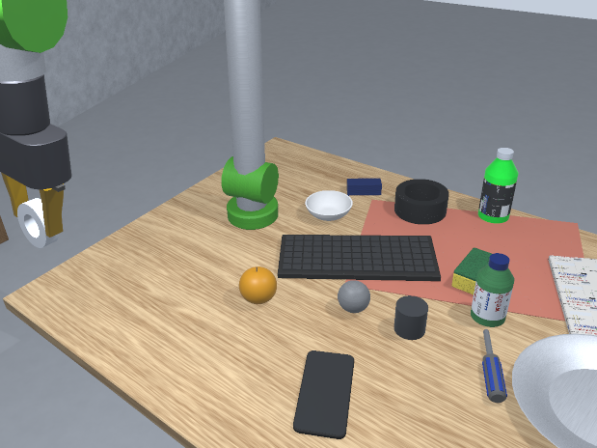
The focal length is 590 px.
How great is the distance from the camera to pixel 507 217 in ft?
4.176

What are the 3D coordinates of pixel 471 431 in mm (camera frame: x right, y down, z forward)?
(240, 289, 851)

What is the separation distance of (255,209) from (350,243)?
0.727 feet

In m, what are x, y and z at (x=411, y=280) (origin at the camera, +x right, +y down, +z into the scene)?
(0.208, 0.105, 1.118)

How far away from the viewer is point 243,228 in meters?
1.269

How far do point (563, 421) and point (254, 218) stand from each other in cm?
67.1

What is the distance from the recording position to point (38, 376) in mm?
1902

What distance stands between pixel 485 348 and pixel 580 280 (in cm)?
25.2

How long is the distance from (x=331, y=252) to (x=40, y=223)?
61.0cm

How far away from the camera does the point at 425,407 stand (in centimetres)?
88.3

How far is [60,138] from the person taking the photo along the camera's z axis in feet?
2.094

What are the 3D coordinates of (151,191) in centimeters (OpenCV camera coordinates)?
(-72.7, -16.0, 288.1)

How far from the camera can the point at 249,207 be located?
126.4cm

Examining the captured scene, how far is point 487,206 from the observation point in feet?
4.129

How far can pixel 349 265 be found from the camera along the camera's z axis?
1.136 m

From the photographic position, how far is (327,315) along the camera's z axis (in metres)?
1.048
